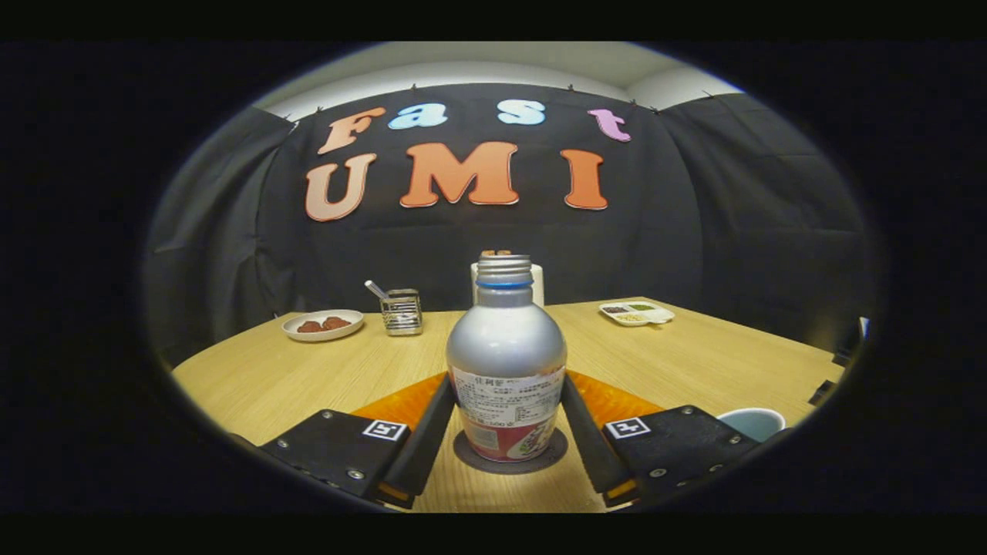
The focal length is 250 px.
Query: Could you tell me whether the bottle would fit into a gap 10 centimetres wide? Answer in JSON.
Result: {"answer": true}
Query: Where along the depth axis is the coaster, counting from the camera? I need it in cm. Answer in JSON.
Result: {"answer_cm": 12.5}
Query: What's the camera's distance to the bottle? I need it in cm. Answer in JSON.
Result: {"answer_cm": 10.2}
